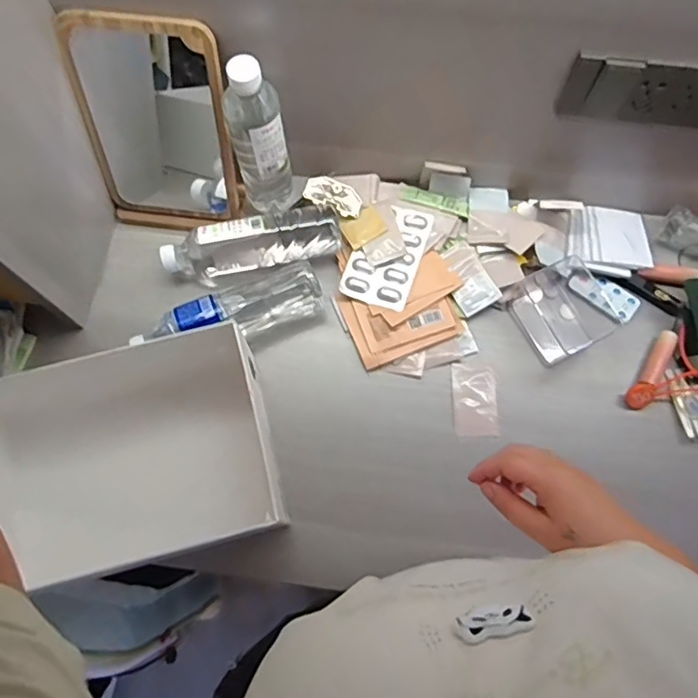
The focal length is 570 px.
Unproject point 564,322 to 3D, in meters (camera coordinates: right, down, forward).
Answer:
(0.264, -0.032, 0.696)

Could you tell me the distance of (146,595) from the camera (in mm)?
774

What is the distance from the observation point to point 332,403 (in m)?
0.661

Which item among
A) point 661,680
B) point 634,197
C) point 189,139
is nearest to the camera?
point 661,680

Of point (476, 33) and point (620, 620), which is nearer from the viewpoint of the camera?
point (620, 620)

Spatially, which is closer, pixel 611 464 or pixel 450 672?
pixel 450 672

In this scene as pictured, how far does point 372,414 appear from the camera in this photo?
660 millimetres

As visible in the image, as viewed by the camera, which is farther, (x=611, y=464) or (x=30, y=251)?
(x=611, y=464)

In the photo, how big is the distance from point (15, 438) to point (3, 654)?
1.644ft

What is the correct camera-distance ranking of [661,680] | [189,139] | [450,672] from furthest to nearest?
1. [189,139]
2. [450,672]
3. [661,680]

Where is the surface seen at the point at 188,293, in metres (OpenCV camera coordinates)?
(-0.201, -0.069, 0.711)

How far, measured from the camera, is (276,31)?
570 mm

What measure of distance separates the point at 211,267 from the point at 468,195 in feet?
1.112

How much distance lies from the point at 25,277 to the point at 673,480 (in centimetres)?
72.4

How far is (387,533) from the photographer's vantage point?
0.626 m

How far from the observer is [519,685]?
0.266 m

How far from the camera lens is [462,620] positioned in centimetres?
32.1

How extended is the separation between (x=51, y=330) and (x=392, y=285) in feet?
1.371

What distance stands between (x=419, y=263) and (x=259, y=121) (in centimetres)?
24.6

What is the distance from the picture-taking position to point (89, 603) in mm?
712

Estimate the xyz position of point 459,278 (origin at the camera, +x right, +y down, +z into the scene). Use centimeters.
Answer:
(13.5, -8.7, 69.6)

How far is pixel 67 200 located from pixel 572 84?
21.32 inches

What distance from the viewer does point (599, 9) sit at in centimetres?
50.3
